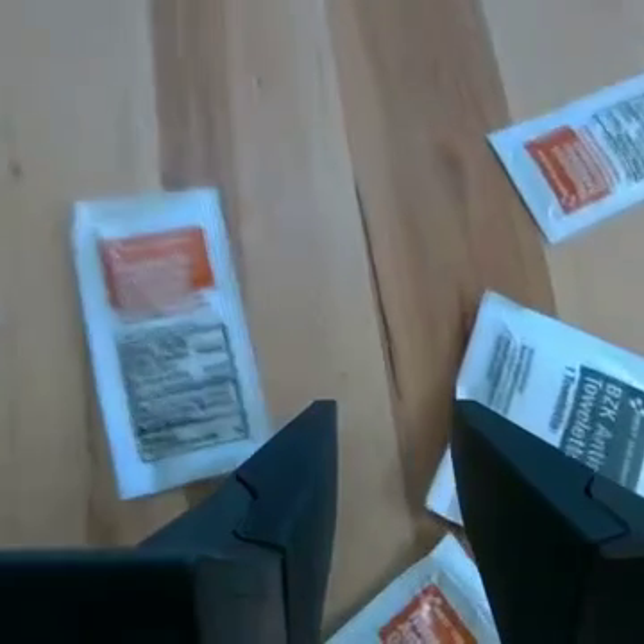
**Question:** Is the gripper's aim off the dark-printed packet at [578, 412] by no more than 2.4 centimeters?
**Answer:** No

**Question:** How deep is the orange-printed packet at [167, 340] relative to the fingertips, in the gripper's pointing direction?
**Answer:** About 1.4 centimeters

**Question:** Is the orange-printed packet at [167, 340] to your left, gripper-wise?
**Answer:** Yes

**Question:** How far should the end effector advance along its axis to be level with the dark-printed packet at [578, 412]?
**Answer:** About 1.8 centimeters

